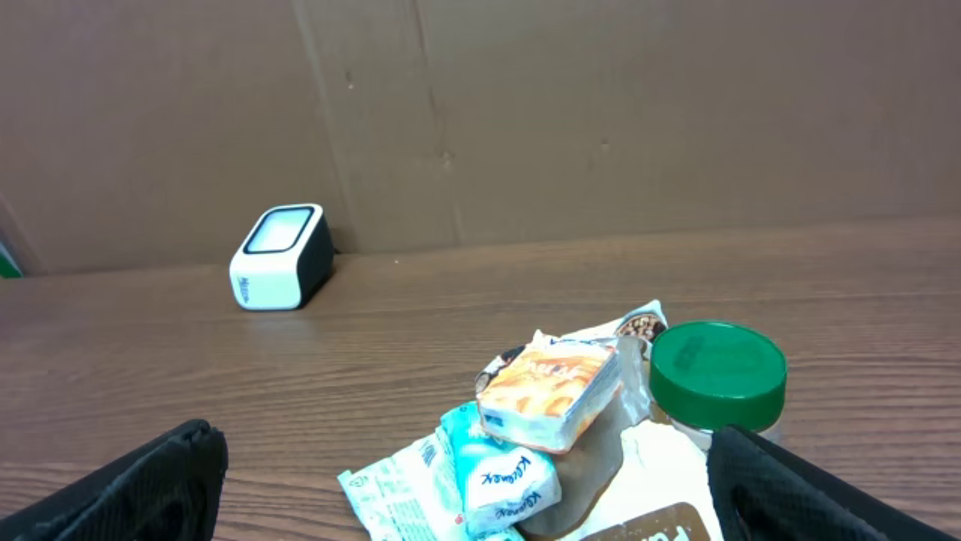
**Q: lateral offset of the small packet near 508,486 from the end effector's fingertips. In millimetres, please.**
My estimate is 15 mm right.

**Is the gripper currently to the right of the jar, so that it must move left?**
nope

**Up or down, in the image from the gripper's camera, to point the fingers at the small packet near 508,486?**
In the picture, down.

**How much more must the gripper move forward for its fingers to be level with the small packet near 508,486 in millimetres?**
That'd be 96 mm.

